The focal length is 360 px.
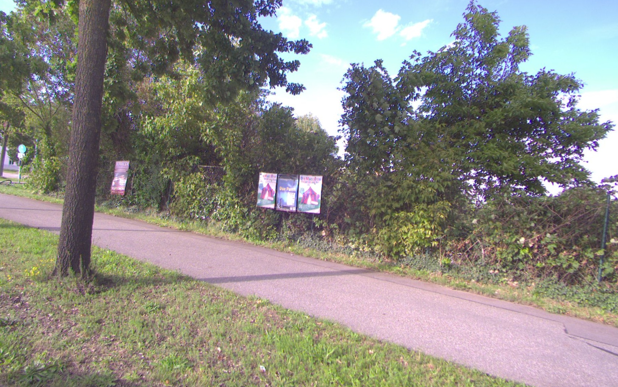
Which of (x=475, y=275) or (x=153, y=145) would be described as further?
(x=153, y=145)

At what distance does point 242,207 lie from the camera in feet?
31.2

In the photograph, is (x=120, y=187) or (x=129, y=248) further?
(x=120, y=187)

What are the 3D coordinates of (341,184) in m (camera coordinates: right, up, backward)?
(0.83, 0.22, -9.11)

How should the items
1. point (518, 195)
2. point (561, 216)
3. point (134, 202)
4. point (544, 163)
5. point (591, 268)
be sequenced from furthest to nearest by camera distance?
point (134, 202)
point (544, 163)
point (518, 195)
point (561, 216)
point (591, 268)

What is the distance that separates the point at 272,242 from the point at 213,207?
2330mm

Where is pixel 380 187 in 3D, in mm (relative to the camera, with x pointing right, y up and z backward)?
(1531, 122, -7732)

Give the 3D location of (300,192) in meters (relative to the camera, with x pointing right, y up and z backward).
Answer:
(-0.22, 0.02, -8.68)

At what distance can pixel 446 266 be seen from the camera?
22.5 ft

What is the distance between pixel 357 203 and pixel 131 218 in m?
7.58

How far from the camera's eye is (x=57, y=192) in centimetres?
1468

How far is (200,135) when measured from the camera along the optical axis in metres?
11.2

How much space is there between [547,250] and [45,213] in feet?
42.6

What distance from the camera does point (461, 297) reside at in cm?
586

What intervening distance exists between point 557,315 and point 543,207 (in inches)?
78.0

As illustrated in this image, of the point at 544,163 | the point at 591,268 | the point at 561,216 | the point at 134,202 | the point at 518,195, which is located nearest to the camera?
the point at 591,268

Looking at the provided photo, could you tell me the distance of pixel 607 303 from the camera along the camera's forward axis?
566 centimetres

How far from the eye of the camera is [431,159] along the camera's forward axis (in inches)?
291

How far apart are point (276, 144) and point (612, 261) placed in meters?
7.89

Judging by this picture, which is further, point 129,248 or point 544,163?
point 544,163

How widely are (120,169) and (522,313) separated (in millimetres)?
12613

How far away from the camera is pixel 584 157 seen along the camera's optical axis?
27.0 feet

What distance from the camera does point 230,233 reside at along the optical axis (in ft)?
31.4
